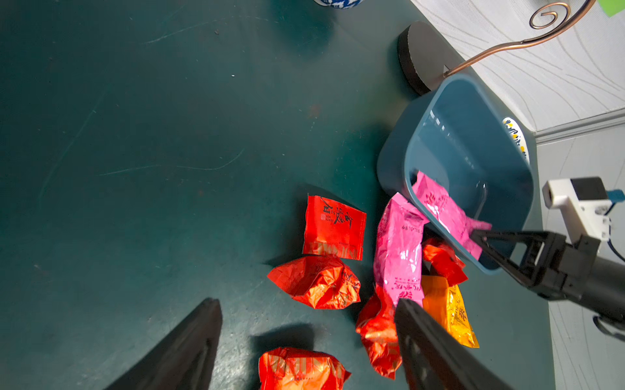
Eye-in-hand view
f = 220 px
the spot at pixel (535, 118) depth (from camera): 61.9 cm.
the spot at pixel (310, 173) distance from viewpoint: 24.5 cm.
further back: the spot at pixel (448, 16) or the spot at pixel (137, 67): The spot at pixel (448, 16).
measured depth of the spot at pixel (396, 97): 33.7 cm.
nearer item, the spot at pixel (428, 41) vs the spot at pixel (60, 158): The spot at pixel (60, 158).
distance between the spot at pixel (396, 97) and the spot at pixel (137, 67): 32.0 cm.
